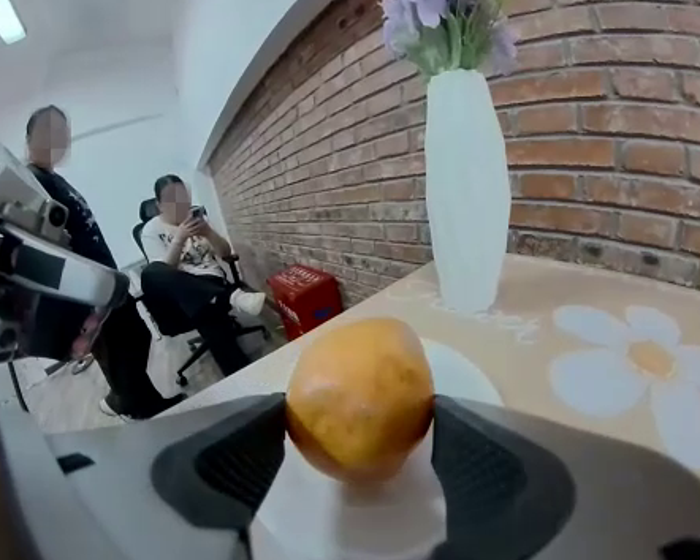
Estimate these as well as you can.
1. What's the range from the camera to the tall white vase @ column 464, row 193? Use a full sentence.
The distance from the camera to the tall white vase @ column 464, row 193 is 18.2 cm.
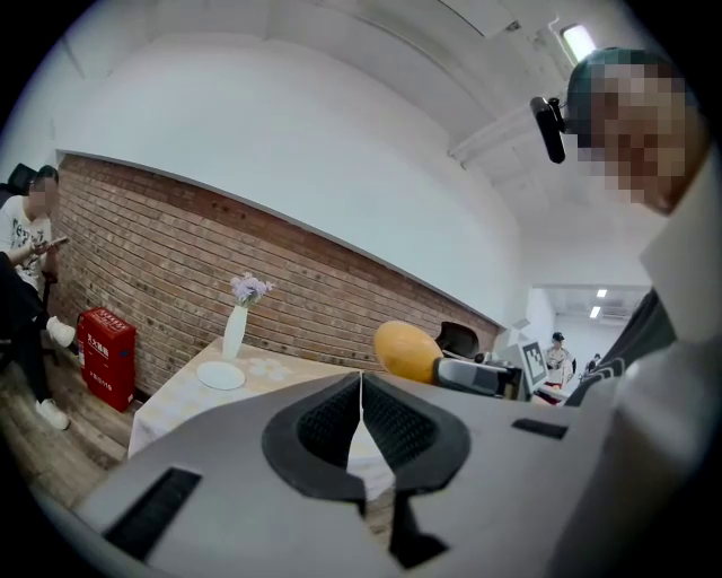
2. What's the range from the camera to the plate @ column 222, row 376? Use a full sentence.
The distance from the camera to the plate @ column 222, row 376 is 41.7 cm.
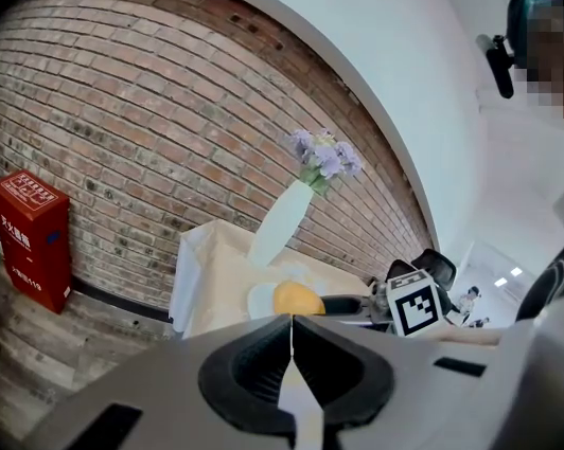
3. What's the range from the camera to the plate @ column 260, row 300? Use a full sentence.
The distance from the camera to the plate @ column 260, row 300 is 25.6 cm.
